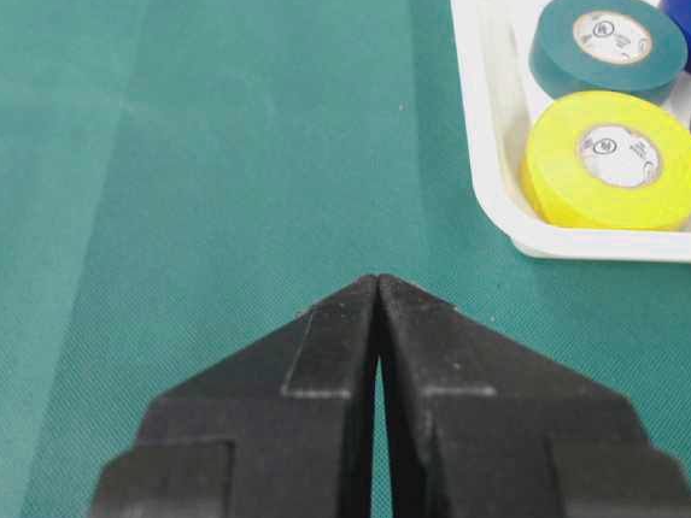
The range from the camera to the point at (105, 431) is 27.6 cm.
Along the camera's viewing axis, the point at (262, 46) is 38.8 cm out.
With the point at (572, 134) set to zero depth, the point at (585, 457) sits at -24.0 cm.
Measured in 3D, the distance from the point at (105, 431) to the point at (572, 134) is 21.4 cm.
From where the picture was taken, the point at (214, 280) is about 31.1 cm away.
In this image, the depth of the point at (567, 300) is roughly 30.3 cm.
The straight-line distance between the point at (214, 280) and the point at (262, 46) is 13.7 cm.
